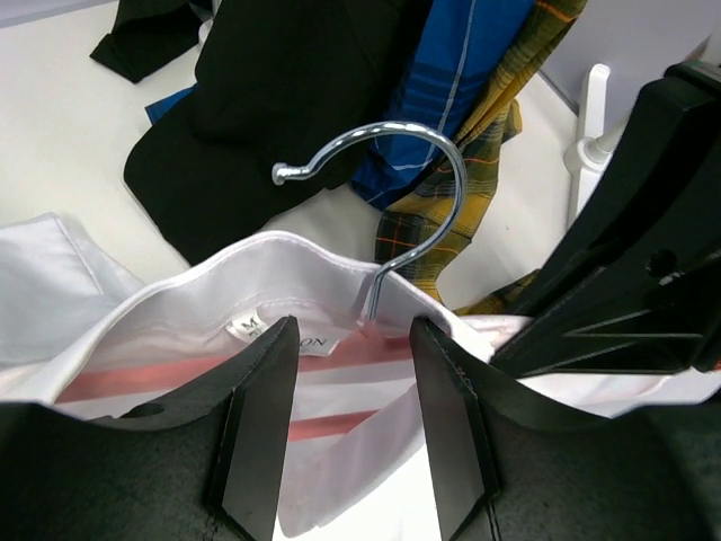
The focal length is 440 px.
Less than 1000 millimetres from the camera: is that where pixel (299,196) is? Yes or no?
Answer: yes
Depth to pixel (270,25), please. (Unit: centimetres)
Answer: 30
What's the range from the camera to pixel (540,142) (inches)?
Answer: 25
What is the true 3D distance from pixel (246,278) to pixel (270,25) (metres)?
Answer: 0.23
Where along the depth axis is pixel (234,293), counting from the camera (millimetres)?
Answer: 155
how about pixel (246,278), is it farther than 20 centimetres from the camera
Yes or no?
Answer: no
